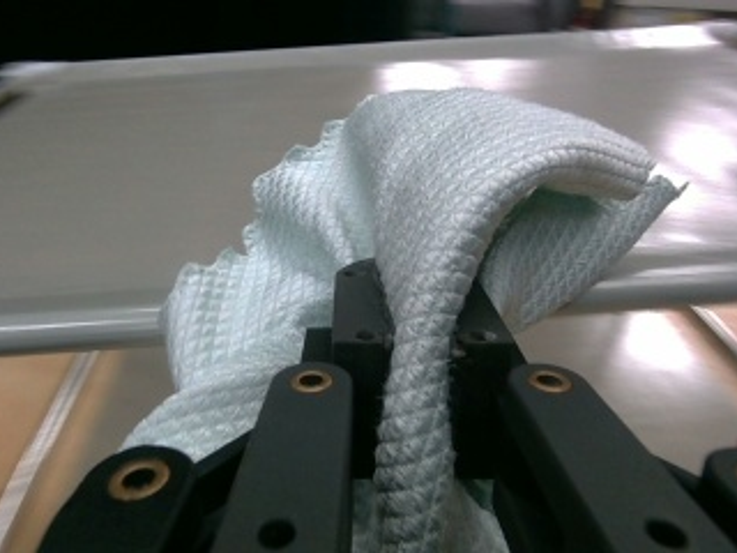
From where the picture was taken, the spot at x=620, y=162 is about ninety-nine millimetres away.
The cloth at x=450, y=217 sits eighty-five millimetres from the camera.
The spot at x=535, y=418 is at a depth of sixty-five millimetres.
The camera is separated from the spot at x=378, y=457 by eighty millimetres.
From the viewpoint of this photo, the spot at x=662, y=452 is three hundred four millimetres away.
